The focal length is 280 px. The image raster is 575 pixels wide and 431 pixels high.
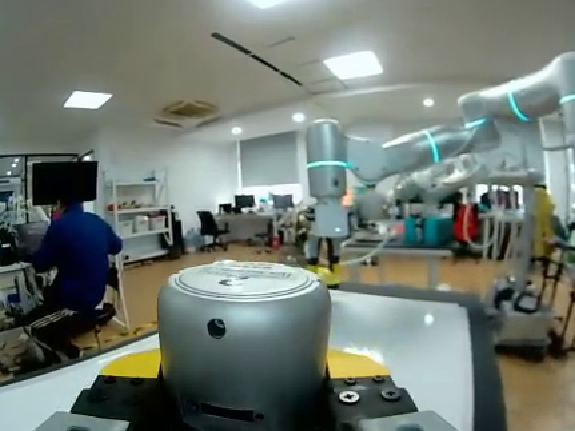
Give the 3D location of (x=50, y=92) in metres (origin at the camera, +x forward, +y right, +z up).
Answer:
(2.425, -2.973, 1.681)

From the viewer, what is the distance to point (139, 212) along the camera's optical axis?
460.1 centimetres

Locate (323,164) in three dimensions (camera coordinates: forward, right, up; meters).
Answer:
(0.660, 0.087, 0.120)

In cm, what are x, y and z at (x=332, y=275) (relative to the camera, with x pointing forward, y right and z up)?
(70.4, 11.8, -15.1)

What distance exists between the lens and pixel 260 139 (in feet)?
19.29

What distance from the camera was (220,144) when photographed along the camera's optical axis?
238.76 inches

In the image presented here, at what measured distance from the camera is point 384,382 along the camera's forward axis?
74 millimetres

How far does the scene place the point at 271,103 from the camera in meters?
4.41

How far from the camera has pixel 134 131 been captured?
461.6 centimetres

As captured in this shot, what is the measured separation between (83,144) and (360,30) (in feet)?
17.47

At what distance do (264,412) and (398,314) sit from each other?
2.106ft

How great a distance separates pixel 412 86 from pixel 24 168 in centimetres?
695.7

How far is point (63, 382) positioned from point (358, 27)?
3.05 m

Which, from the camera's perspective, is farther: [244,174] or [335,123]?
[244,174]

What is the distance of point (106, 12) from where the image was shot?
1.50m

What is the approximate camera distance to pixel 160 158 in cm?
502.9

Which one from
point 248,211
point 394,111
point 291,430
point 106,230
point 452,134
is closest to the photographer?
point 291,430

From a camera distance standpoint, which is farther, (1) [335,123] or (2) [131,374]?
(1) [335,123]

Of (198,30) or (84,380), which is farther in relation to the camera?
(198,30)

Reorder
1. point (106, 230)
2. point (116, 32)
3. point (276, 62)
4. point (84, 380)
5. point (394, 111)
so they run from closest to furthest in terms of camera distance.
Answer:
point (84, 380) → point (106, 230) → point (116, 32) → point (276, 62) → point (394, 111)

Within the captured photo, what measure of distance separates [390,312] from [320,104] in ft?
13.92

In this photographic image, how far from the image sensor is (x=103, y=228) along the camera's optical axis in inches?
58.77

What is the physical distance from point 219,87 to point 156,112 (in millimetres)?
1376
